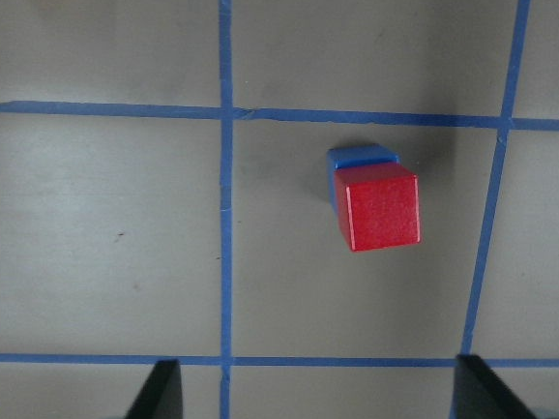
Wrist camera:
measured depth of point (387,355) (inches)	17.6
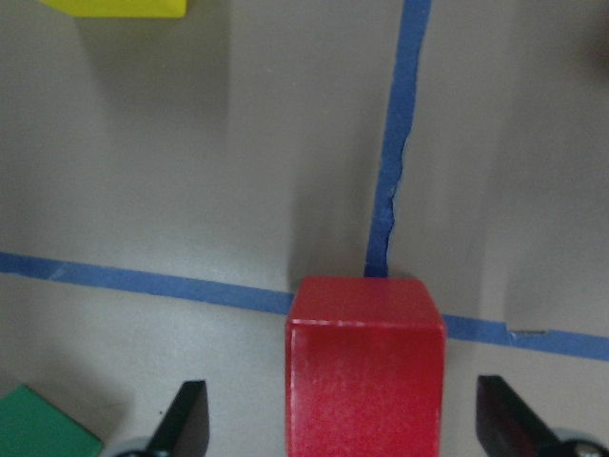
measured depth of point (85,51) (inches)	7.0
